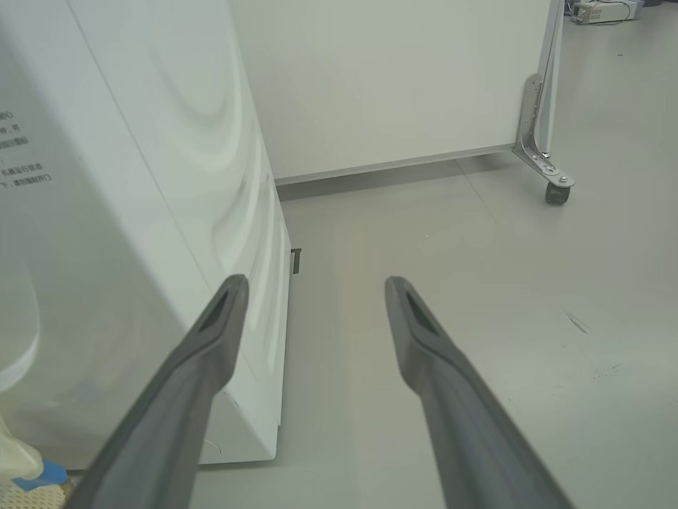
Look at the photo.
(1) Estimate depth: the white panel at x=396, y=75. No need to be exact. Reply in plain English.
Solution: Its depth is about 81 cm.
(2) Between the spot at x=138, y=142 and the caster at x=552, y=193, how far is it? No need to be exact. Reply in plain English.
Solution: I'd say 85 cm.
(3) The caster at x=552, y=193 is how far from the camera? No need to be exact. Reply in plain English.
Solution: Around 82 cm.
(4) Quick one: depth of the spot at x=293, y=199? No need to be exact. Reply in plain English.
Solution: Estimated at 105 cm.
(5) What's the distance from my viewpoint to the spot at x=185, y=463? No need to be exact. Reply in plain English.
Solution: The camera is 6 cm from the spot at x=185, y=463.
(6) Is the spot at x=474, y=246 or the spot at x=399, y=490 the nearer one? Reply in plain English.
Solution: That's the spot at x=399, y=490.
